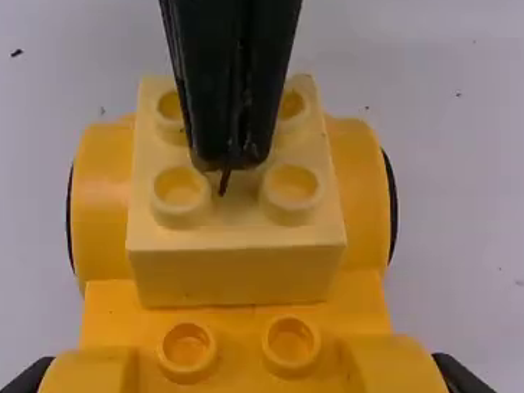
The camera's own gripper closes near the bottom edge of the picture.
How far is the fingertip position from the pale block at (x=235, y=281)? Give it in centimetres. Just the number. 2
